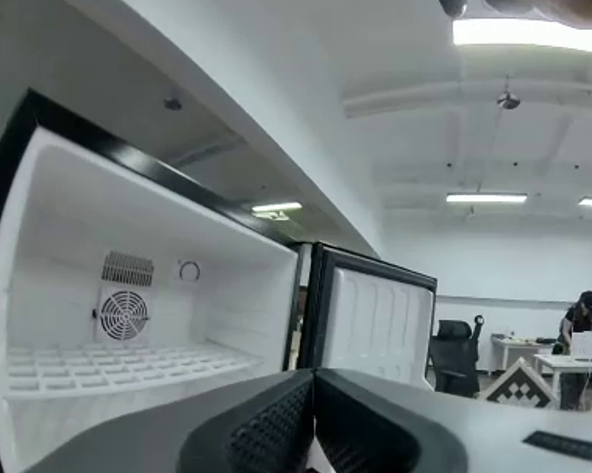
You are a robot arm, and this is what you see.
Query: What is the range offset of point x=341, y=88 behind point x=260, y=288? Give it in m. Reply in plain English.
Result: Around 2.13 m, I think.
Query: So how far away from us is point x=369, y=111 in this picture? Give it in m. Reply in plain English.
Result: I'd estimate 2.56 m.
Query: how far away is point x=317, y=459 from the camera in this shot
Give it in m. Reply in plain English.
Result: Its depth is about 0.32 m.
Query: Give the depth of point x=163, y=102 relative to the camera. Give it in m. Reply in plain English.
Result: Looks like 2.34 m.
